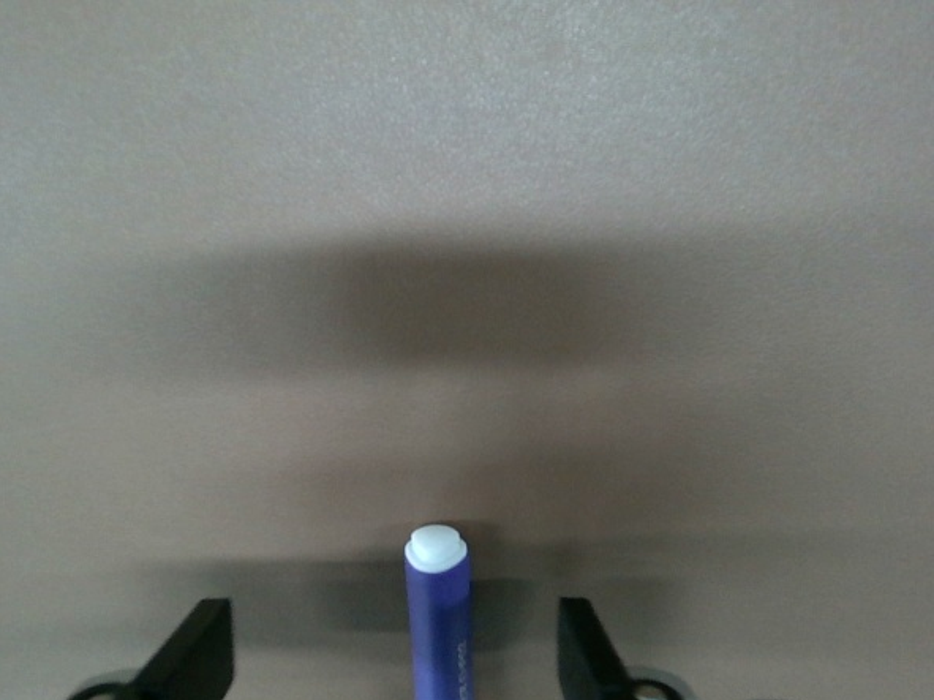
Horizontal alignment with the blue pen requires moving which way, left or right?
Right.
